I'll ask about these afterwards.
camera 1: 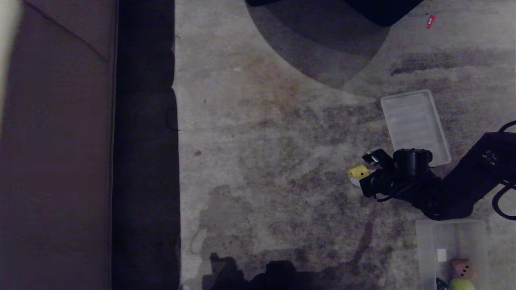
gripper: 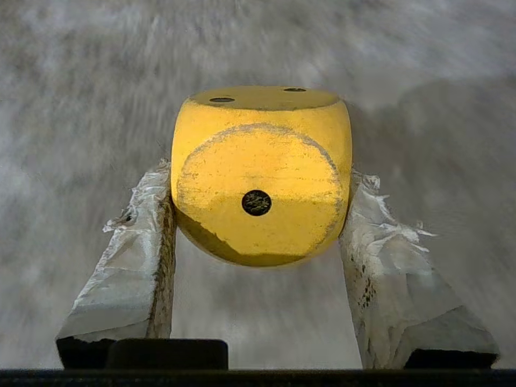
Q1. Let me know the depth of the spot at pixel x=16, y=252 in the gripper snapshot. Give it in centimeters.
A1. roughly 20.8 centimetres

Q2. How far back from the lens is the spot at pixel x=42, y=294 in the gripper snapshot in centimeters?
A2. roughly 21.9 centimetres

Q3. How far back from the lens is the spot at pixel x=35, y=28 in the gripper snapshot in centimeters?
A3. roughly 15.6 centimetres

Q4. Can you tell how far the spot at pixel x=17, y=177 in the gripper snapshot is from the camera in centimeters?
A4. roughly 18.7 centimetres

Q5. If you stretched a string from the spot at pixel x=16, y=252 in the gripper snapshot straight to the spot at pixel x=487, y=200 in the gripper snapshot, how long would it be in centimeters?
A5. roughly 27.0 centimetres

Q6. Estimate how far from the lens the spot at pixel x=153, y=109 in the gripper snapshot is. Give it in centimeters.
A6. roughly 16.7 centimetres

